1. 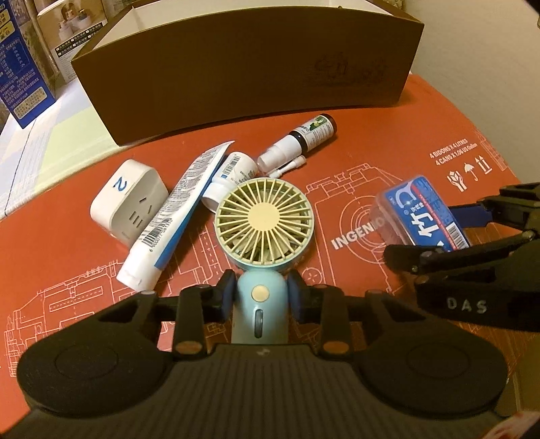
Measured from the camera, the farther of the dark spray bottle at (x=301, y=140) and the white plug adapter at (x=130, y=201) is the dark spray bottle.
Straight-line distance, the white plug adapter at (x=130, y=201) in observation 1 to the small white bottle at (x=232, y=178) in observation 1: three inches.
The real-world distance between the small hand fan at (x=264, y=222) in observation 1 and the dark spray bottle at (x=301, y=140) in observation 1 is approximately four inches.
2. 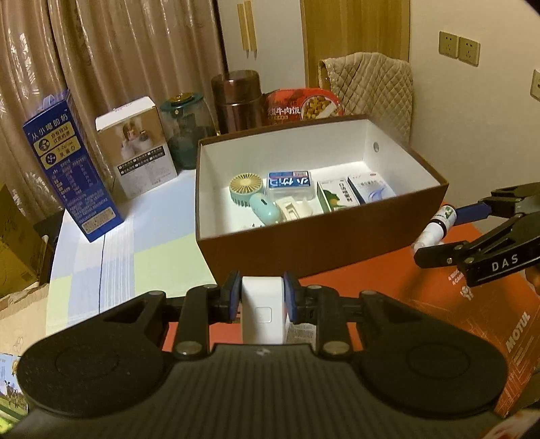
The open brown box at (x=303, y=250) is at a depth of twelve inches.
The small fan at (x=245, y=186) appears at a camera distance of eighteen inches.
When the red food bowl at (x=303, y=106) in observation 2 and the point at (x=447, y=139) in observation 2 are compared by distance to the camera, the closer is the red food bowl at (x=303, y=106) in observation 2.
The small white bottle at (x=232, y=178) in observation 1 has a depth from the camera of seven inches.
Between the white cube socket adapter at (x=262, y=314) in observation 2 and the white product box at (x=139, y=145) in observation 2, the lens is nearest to the white cube socket adapter.
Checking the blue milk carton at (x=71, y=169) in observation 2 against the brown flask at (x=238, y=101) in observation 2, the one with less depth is the blue milk carton.
